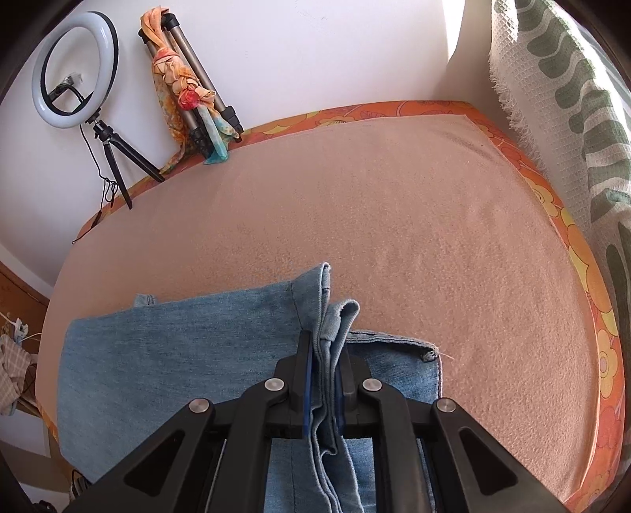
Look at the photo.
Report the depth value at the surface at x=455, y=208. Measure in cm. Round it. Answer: 21 centimeters.
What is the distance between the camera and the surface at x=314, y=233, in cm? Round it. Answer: 23 centimeters.
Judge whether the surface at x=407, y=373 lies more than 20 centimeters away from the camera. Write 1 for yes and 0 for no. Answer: 0
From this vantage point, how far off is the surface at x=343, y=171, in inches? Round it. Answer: 10 inches.
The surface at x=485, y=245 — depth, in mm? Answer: 179 millimeters.
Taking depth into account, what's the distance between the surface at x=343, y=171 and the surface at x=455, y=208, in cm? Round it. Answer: 13 centimeters.
